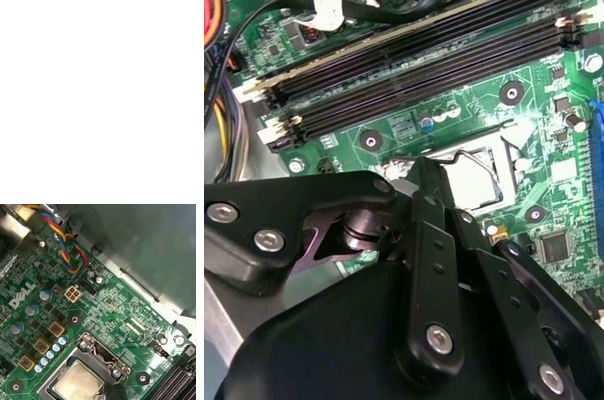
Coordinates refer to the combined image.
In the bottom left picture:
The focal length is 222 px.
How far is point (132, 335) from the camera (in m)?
0.186
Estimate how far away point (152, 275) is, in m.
0.142
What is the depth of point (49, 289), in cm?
18.5
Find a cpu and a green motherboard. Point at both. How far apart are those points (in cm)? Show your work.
Cpu: pixel (78, 385), depth: about 17.9 cm
Green motherboard: pixel (4, 351), depth: about 18.5 cm
Difference across the image: about 6.8 cm
Depth difference = 18.5 - 17.9 = 0.6 cm
Straight-line distance = sqrt(difference across the image^2 + depth difference^2) = sqrt(6.8^2 + 0.6^2) = 6.8 cm
